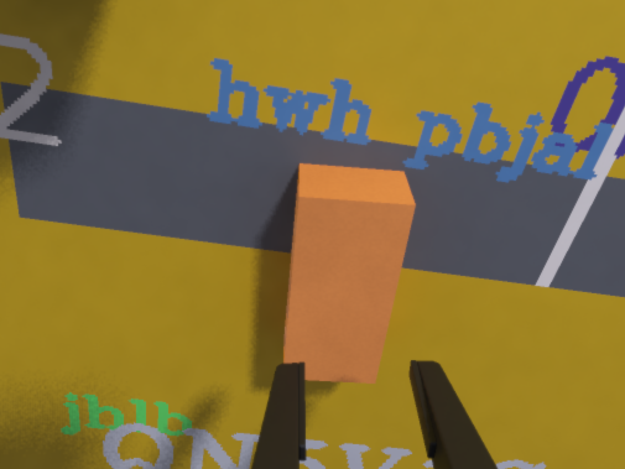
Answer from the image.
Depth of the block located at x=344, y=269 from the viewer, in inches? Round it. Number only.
5
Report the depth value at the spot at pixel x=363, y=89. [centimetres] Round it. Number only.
11
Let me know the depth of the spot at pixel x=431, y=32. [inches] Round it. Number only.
4
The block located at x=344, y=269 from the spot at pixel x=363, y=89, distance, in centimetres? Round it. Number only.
4
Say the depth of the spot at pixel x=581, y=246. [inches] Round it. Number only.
5
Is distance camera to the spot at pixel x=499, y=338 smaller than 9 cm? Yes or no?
No
